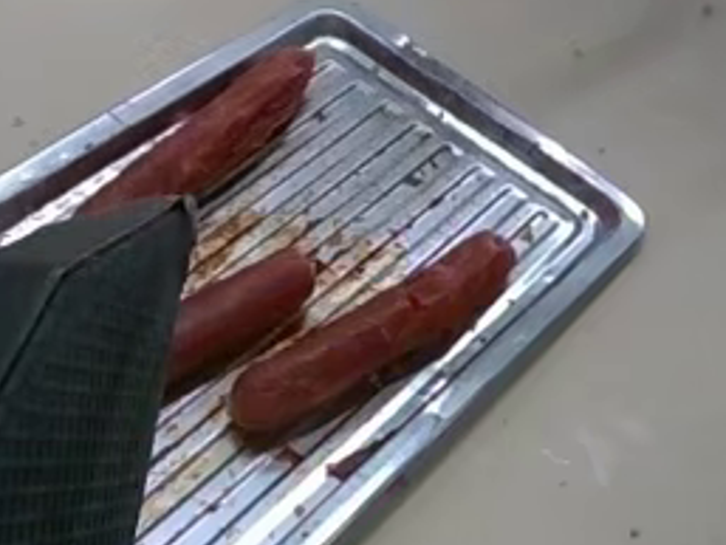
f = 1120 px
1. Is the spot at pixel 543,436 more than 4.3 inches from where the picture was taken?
Yes
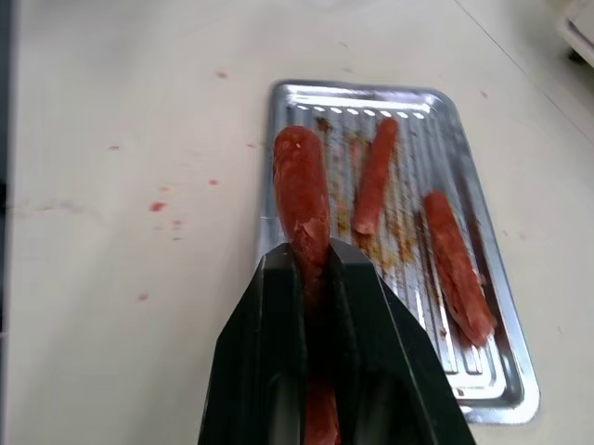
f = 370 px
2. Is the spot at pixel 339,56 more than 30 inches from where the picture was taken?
No
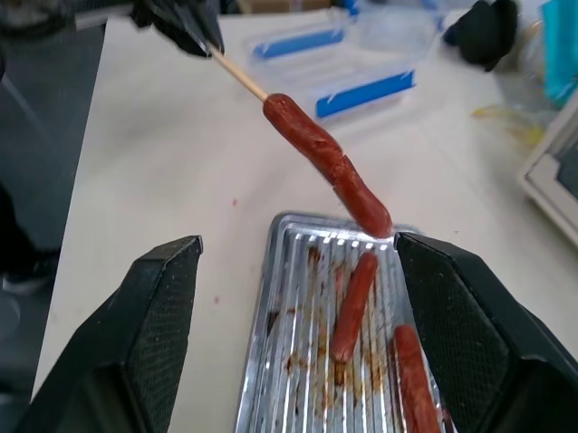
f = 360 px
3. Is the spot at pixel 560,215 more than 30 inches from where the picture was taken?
No
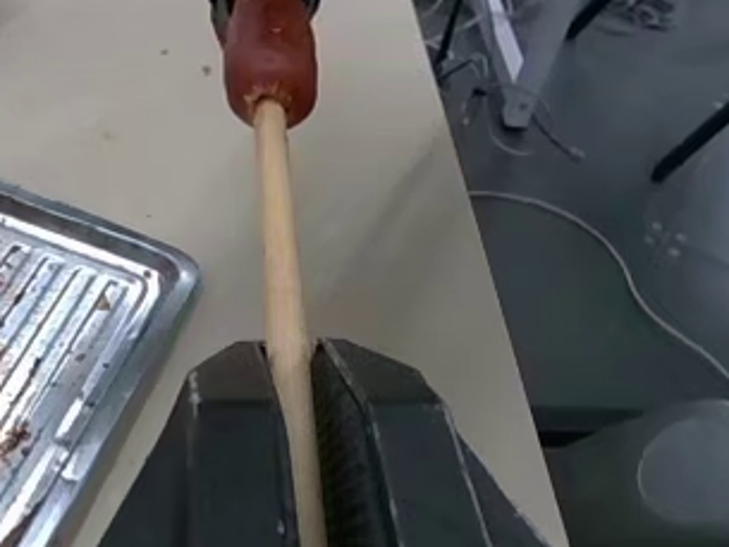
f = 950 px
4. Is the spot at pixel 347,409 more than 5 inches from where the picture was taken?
No
